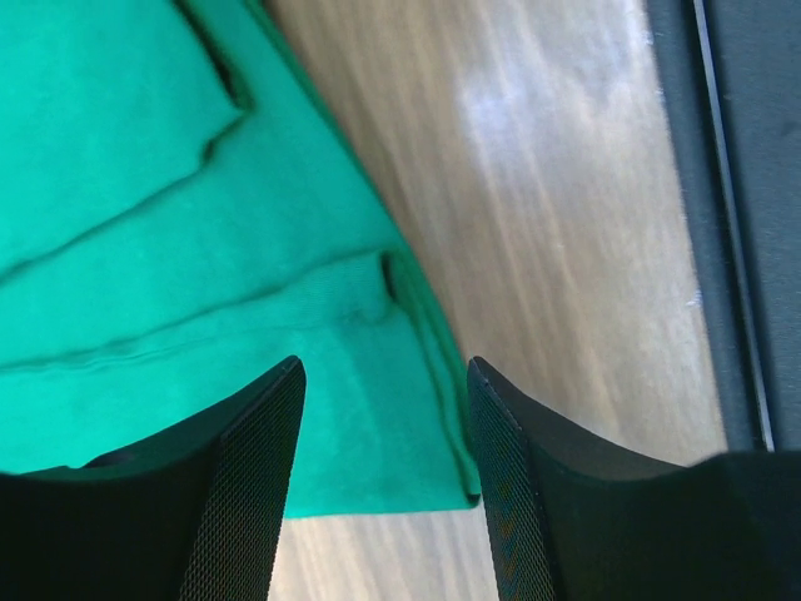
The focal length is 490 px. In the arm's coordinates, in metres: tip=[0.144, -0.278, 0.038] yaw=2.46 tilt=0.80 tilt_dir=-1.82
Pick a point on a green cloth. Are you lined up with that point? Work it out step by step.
Green cloth: pixel (268, 256)
Spot straight below the gripper: (411, 351)
Gap right in the picture ~ -0.057 m
Gap up in the picture ~ 0.032 m
Picture right, in the arm's axes = (cos(yaw), sin(yaw)) = (cos(2.46), sin(2.46)) = (-0.777, 0.630)
Picture up, in the arm's axes = (-sin(yaw), cos(yaw)) = (-0.630, -0.777)
Move = gap right * picture right + gap up * picture up = -0.057 * (-0.777, 0.630) + 0.032 * (-0.630, -0.777) = (0.024, -0.061) m
Goal = tip + move = (0.144, -0.278) + (0.024, -0.061) = (0.168, -0.339) m
Length of the move = sqrt(0.024**2 + (-0.061)**2) = 0.066 m
Lined up (within 0.02 m)? 0.066 >= 0.02, so no
